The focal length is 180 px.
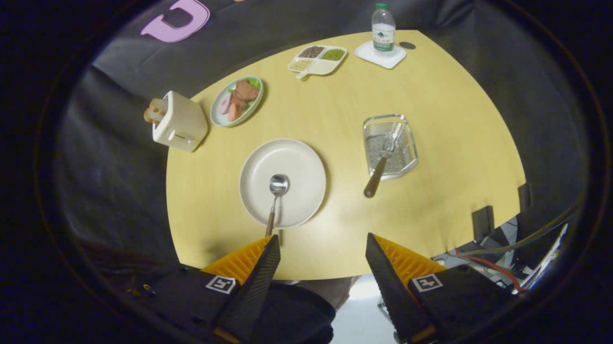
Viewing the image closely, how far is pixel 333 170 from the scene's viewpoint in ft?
1.214

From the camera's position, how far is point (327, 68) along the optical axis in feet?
1.428

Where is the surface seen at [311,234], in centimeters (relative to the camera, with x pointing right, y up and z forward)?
(0.8, -14.6, 34.7)

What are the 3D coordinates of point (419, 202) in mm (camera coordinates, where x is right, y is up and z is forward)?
(222, -71, 303)

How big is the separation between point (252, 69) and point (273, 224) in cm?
61.3

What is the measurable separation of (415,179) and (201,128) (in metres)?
0.623

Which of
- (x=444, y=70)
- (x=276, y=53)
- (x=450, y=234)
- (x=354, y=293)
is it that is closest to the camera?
(x=450, y=234)

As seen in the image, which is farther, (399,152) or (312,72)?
(312,72)

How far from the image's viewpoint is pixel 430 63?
1.188ft

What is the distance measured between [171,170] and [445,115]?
2.993 ft

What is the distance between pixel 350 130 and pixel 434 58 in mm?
459

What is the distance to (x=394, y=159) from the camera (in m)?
0.331

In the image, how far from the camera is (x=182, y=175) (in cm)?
52.3

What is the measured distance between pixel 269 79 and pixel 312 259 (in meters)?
0.594

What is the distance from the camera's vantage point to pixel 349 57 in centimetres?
44.7

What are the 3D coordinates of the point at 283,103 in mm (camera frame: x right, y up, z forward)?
(-67, 211, 455)

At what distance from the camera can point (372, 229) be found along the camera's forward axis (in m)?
0.317

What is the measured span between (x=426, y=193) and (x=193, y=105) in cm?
78.7

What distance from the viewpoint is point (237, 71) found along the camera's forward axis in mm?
583

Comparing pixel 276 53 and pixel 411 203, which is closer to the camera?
pixel 411 203

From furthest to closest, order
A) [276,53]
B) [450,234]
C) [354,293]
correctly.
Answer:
[354,293] > [276,53] > [450,234]

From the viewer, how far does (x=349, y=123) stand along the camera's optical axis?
1.273ft
